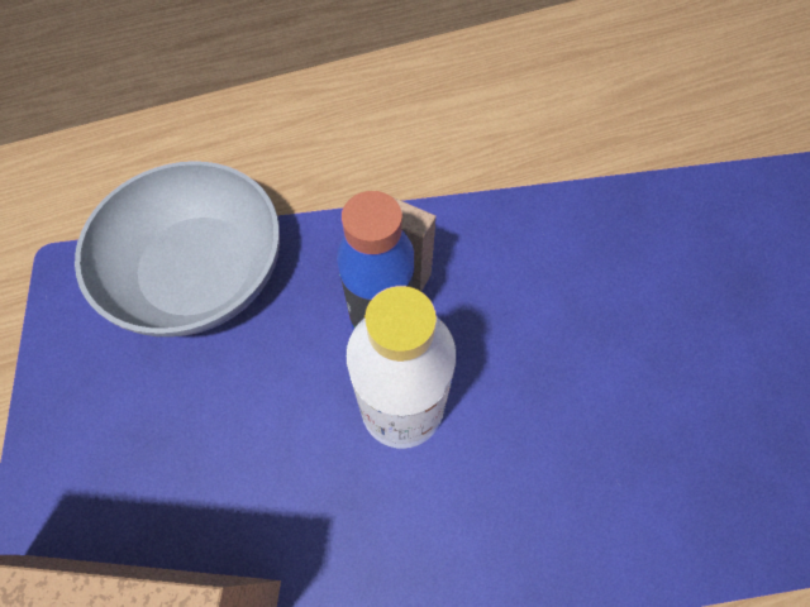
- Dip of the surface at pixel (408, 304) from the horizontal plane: 0°
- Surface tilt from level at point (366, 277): 71°
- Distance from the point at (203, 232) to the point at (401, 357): 0.251 m
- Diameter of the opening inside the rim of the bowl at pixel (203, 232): 0.130 m
